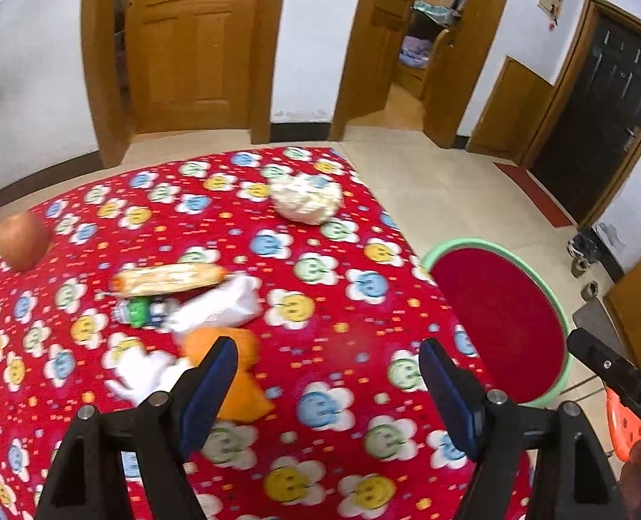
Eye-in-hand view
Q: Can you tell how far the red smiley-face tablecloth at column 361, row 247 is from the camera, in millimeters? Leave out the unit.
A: 284
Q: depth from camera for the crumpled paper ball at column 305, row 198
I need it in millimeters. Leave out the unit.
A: 261
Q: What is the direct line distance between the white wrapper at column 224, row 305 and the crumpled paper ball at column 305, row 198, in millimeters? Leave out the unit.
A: 126
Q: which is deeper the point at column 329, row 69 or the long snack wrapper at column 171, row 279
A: point at column 329, row 69
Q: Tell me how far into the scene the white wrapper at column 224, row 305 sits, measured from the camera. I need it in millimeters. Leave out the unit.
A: 191
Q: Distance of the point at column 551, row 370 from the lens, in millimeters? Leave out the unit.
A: 241
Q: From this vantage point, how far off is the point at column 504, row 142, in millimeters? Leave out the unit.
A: 1899
